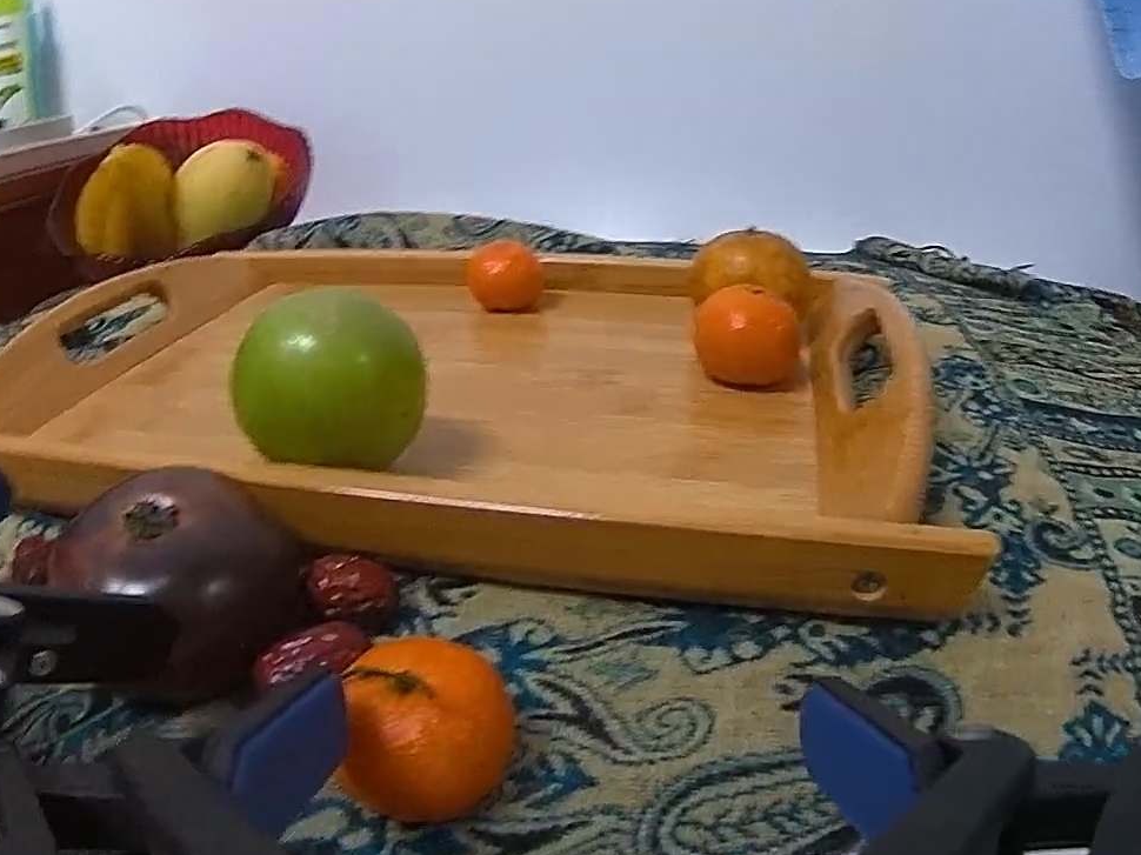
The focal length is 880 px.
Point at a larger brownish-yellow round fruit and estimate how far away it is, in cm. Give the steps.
Pixel: (766, 260)
Edge pixels: (692, 263), (811, 273)
Size in the image = √((811 − 692)² + (273 − 263)²) = 119 px
Actual size ≈ 5.1 cm
Distance from the camera = focal length × actual size ÷ size in the image = 880 × 5.1 ÷ 119 = 37.7 cm
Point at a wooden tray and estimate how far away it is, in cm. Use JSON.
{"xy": [576, 451], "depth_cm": 28.4}
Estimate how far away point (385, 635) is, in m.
0.22
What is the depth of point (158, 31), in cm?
77.3
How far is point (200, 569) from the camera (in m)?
0.19
